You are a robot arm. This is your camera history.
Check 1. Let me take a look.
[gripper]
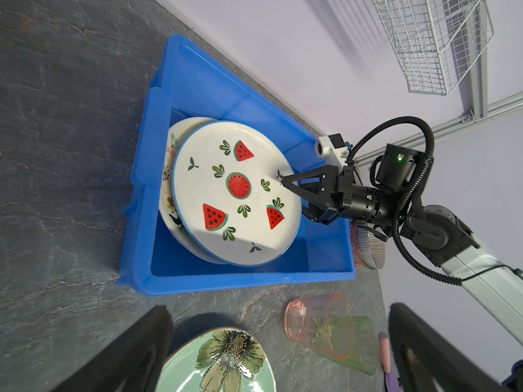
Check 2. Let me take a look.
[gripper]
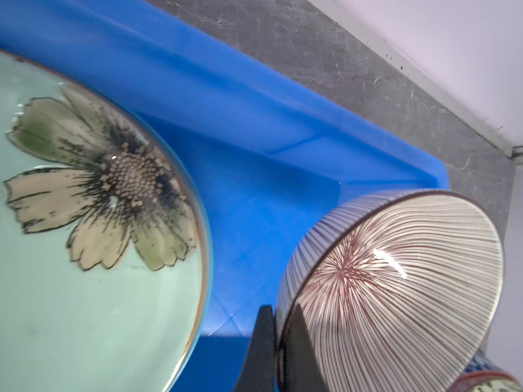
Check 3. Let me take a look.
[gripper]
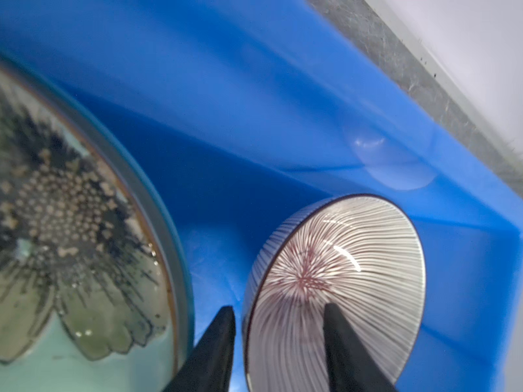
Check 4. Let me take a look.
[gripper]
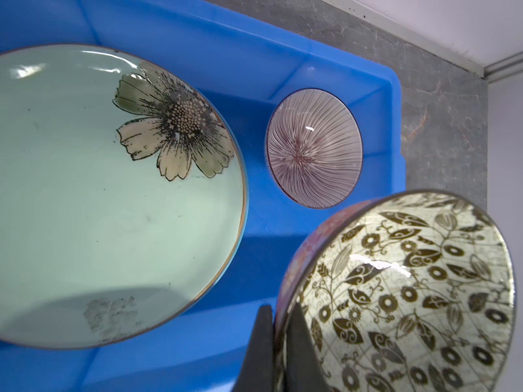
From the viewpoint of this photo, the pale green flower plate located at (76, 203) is 17.1 cm away.
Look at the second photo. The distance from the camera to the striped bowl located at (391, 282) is 13.1 cm.
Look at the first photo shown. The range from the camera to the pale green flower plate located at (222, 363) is 28.2 cm.
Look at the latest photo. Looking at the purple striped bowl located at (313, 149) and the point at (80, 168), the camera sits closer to the point at (80, 168).
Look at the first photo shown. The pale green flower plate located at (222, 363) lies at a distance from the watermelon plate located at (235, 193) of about 20.3 cm.
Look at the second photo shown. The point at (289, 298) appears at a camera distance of 7.8 cm.
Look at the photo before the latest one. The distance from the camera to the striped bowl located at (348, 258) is 14.1 cm.
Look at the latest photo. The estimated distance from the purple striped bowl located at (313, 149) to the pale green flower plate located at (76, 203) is 22.8 cm.
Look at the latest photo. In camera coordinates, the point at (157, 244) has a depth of 18.9 cm.
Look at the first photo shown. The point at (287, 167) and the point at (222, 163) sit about 13.1 cm from each other.
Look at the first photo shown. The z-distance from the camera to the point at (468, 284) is 28.3 cm.
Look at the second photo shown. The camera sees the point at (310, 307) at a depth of 12.8 cm.
